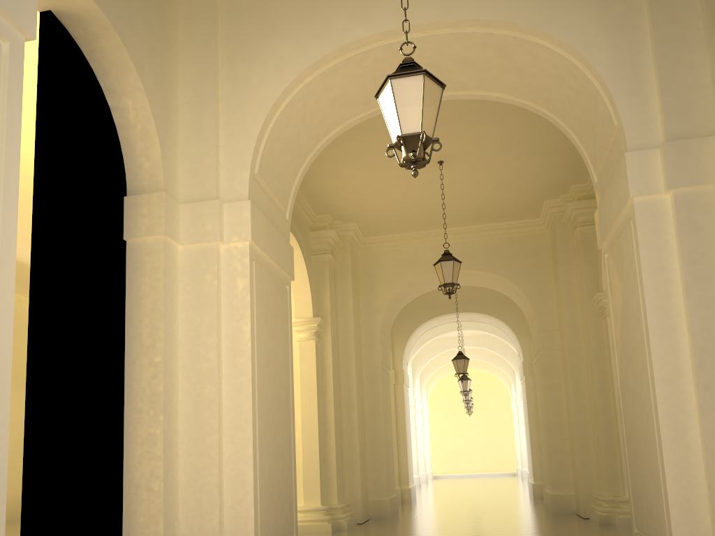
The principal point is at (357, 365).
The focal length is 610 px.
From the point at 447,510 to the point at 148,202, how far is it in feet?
37.5

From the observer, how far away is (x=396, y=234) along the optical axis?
1450cm

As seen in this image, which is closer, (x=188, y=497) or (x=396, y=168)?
(x=188, y=497)

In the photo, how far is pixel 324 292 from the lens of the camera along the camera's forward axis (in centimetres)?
1299

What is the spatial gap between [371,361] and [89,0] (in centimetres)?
1016

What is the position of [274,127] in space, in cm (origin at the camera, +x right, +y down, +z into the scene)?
(-88, -253, 649)

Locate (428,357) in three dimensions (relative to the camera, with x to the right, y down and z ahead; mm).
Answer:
(3225, -356, 27827)

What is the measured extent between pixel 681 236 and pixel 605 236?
1.24m

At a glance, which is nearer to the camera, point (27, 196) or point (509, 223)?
point (27, 196)

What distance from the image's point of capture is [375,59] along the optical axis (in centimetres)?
652

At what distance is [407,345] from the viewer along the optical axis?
19.2 m

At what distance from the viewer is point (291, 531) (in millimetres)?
6776

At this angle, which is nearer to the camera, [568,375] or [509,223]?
[568,375]

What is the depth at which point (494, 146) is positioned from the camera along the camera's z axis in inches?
415

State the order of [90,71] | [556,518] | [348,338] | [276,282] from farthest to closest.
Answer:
[348,338]
[556,518]
[276,282]
[90,71]

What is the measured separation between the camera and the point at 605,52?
18.6 feet

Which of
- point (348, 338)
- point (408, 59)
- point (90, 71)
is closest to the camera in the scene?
point (408, 59)

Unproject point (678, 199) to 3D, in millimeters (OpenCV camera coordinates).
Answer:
(2760, -1425, 5260)

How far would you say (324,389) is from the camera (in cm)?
1270

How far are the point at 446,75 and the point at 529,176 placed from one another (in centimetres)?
540

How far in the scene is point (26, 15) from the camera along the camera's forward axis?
305 centimetres

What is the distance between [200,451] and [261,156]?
312 cm

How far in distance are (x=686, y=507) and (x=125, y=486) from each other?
4833 mm
